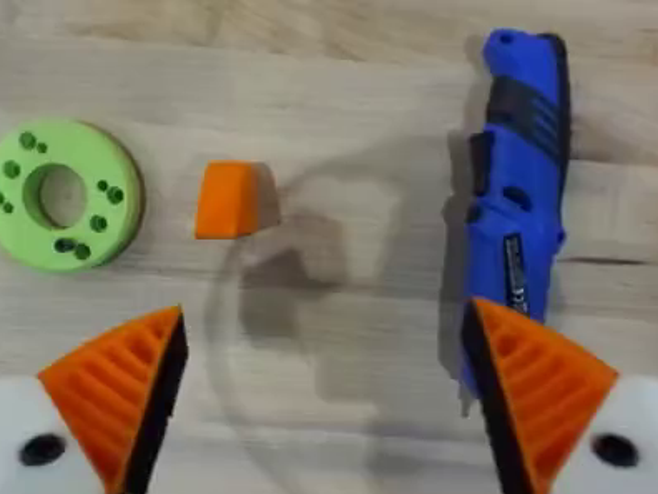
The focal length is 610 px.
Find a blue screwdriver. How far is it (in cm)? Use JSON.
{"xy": [522, 217], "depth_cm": 32.4}
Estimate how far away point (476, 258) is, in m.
0.34
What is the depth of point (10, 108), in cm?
36.2
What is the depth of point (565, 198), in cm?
36.2
